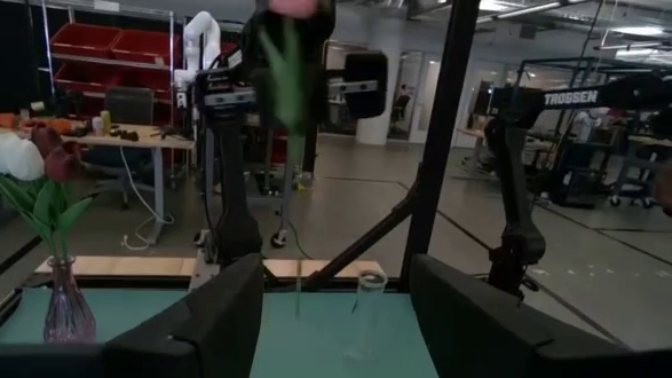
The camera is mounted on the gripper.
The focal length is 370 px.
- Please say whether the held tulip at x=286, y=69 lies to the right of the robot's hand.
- no
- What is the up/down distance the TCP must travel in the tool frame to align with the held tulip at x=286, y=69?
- up 60 mm
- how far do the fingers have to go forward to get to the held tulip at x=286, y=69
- approximately 267 mm
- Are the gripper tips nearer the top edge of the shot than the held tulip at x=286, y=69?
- no
